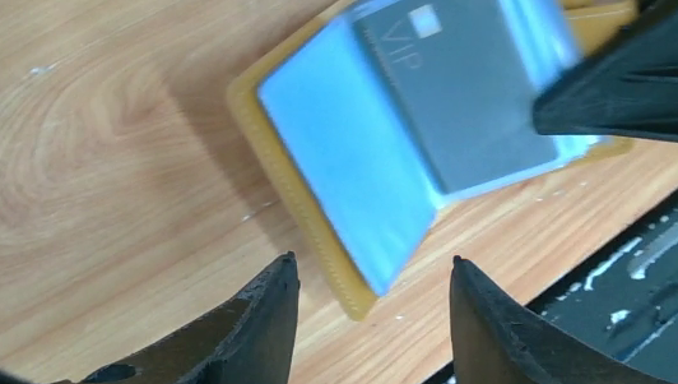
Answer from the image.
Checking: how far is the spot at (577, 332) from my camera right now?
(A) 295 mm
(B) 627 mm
A
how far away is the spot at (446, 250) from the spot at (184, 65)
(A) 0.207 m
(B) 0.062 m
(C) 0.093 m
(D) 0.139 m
D
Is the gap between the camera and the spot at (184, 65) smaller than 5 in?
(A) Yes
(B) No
B
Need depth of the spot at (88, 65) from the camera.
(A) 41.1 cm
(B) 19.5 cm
B
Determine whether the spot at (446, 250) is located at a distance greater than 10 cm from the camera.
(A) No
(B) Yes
B
